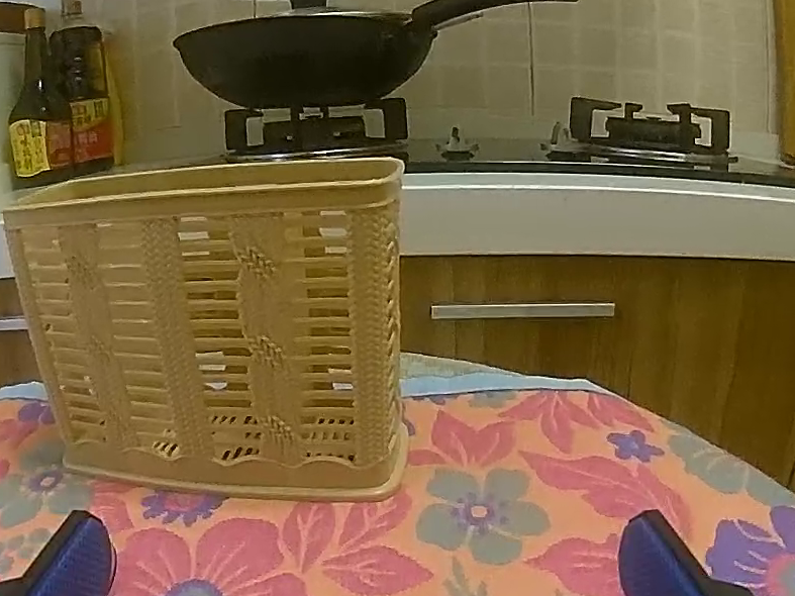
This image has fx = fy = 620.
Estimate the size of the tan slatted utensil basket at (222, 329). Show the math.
Real size: about 16.3 cm
Edge pixels: (203, 166), (206, 490)
Size in the image = sqrt((206 - 203)^2 + (490 - 166)^2) = 324 px
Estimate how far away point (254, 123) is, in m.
0.758
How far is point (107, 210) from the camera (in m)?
0.241
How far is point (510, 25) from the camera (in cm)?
90.5
